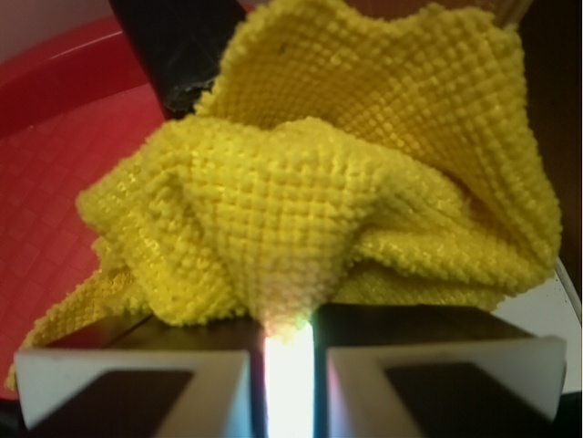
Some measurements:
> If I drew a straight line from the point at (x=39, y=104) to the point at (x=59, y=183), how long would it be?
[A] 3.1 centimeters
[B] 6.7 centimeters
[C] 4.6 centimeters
A
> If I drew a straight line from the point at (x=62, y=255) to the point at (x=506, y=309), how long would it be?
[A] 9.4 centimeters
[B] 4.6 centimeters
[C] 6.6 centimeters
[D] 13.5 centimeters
D
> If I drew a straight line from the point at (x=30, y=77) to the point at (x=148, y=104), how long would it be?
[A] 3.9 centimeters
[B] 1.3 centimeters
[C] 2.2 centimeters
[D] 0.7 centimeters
A
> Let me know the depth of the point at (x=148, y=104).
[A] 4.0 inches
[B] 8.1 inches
A
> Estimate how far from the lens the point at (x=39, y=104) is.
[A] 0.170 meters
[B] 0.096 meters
B
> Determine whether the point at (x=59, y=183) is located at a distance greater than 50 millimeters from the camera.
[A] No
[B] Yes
B
